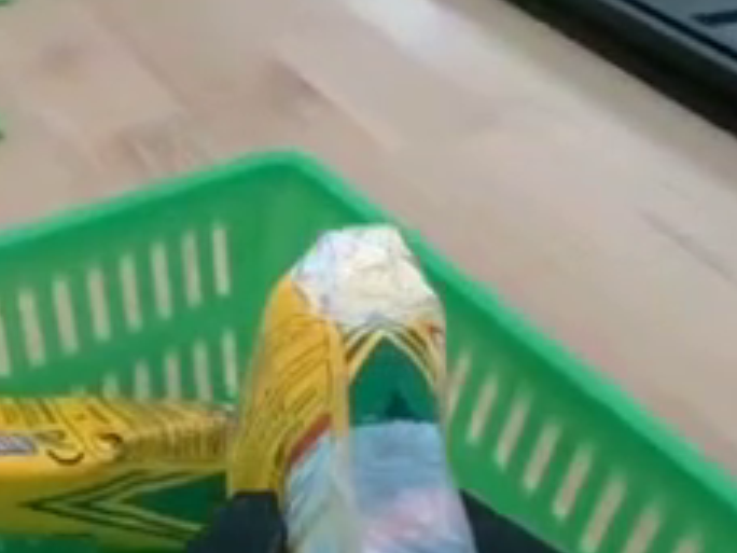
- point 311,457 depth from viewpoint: 10.0 centimetres
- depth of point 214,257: 20.8 centimetres
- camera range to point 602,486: 16.6 centimetres
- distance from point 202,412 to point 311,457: 8.8 centimetres
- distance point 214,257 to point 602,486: 8.7 centimetres
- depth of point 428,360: 11.0 centimetres
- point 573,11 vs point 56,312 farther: Point 573,11
